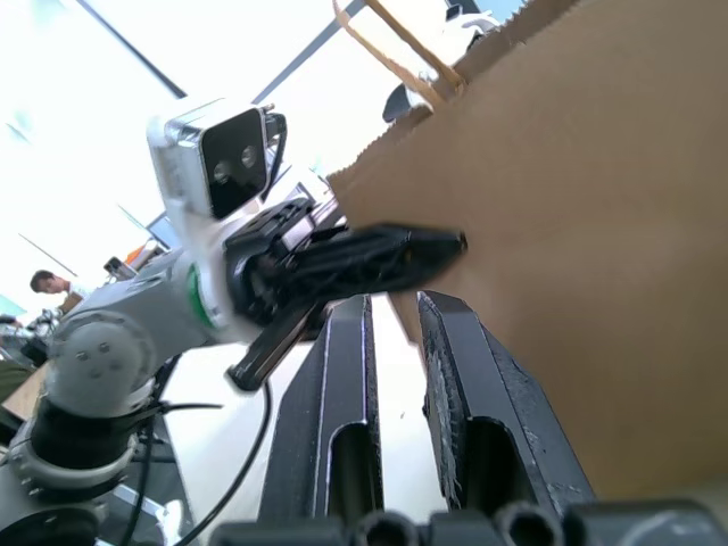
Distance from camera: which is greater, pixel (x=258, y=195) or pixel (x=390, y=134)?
pixel (x=258, y=195)
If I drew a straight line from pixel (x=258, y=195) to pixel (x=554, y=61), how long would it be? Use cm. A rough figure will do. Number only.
13
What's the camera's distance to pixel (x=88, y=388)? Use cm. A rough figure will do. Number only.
24
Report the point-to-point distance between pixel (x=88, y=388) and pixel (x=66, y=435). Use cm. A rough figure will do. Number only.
3
